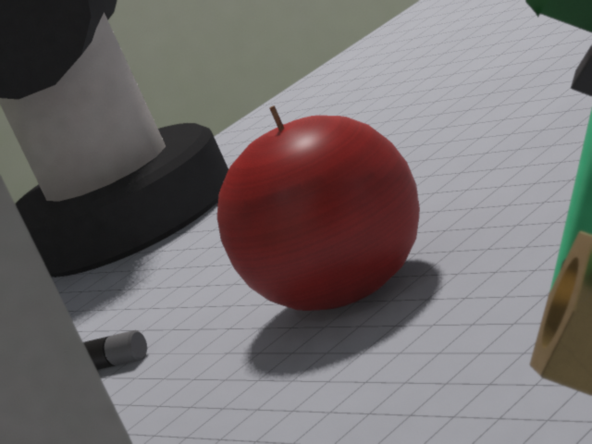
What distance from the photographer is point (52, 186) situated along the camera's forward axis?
0.968 meters

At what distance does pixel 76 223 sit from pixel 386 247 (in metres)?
0.275

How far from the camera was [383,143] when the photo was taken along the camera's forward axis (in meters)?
0.722

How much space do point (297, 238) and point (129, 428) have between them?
101 millimetres

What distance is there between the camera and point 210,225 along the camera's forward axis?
0.938 metres

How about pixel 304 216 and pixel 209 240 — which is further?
pixel 209 240

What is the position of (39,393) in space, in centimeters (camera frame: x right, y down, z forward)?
(-4.4, 2.9, 30.6)

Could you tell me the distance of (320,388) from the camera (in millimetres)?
668

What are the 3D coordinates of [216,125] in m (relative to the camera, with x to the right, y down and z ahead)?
(-0.163, -0.200, 3.700)

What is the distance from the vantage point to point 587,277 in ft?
0.979

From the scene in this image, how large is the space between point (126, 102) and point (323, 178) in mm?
286

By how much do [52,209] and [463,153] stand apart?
0.760 feet

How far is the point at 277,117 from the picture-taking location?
0.725m

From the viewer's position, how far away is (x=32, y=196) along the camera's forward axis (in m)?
1.009

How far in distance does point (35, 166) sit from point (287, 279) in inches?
11.88

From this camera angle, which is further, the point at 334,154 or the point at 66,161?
the point at 66,161

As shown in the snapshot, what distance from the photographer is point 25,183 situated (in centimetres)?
383.0

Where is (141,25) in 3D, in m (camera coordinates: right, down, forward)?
(-0.314, -0.401, 3.650)

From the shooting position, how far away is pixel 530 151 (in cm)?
83.0

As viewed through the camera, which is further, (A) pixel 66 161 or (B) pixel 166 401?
(A) pixel 66 161

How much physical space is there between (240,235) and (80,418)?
1.310 feet
